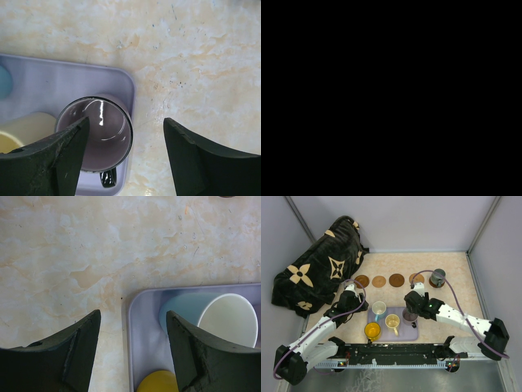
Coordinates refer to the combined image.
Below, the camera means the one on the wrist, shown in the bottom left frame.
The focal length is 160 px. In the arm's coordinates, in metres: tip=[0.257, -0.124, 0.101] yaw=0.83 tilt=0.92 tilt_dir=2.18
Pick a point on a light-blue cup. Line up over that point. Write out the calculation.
Light-blue cup: at (220, 318)
Going straight down, the gripper lands at: (117, 308)
Error right in the picture ≈ 0.124 m
Error up in the picture ≈ -0.013 m
Picture right, in the arm's axes = (cos(yaw), sin(yaw)) = (cos(0.83), sin(0.83)) = (0.675, 0.738)
Picture up, in the arm's axes = (-sin(yaw), cos(yaw)) = (-0.738, 0.675)
Move = error right * picture right + error up * picture up = 0.124 * (0.675, 0.738) + (-0.013) * (-0.738, 0.675) = (0.093, 0.083) m
Target = tip + move = (0.257, -0.124) + (0.093, 0.083) = (0.350, -0.041) m
Distance to move = sqrt(0.093^2 + 0.083^2) = 0.125 m
Lined up before moving (within 0.02 m)? 0.125 >= 0.02, so no
